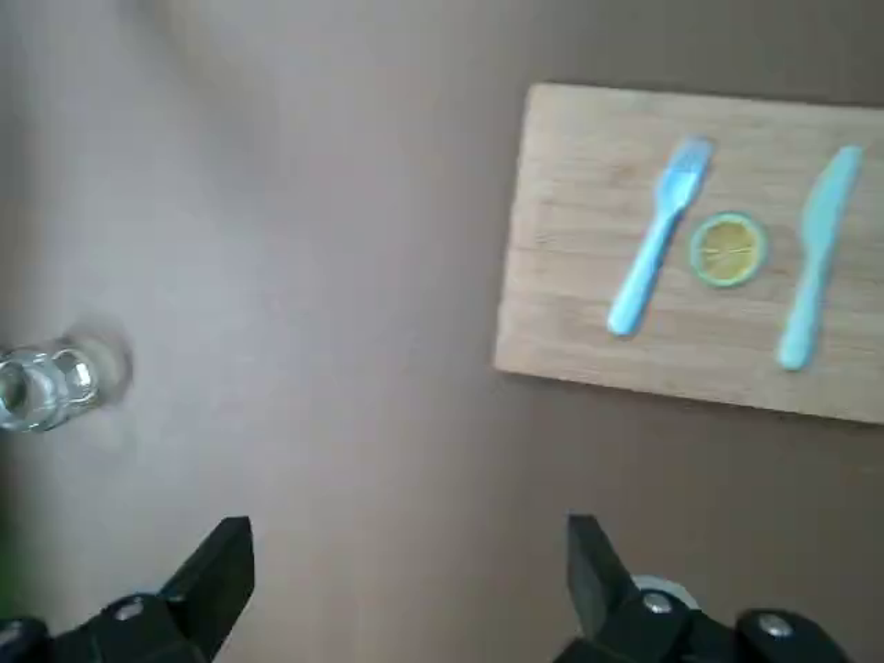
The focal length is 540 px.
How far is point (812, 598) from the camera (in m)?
0.49
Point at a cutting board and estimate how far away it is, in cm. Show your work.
Position in the image: (580, 221)
Opposite edges: (688, 396), (713, 97)
Size in the image = sqrt((713 - 688)**2 + (396 - 97)**2) = 300 px
True size ~ 24.3 cm
Distance = focal length * true size / size in the image = 540 * 24.3 / 300 = 43.7 cm
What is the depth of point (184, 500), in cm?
58.0
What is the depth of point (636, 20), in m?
0.42
